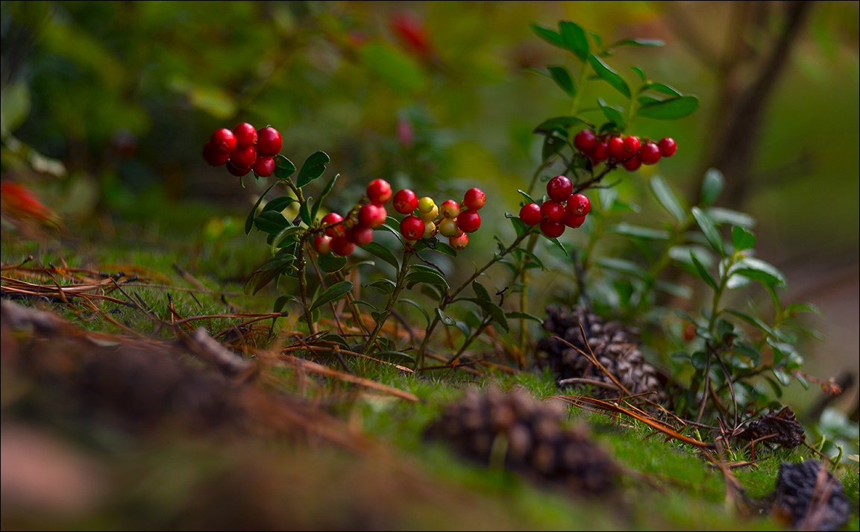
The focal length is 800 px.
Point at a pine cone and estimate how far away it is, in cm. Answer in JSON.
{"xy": [524, 440], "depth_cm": 16.8}
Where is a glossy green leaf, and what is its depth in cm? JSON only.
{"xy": [669, 108], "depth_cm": 25.0}
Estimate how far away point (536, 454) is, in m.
0.169
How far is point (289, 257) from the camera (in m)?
0.217
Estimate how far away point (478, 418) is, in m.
0.172
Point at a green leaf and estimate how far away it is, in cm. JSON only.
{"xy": [638, 231], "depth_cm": 29.4}
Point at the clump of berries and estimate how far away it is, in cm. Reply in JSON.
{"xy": [623, 149], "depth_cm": 23.5}
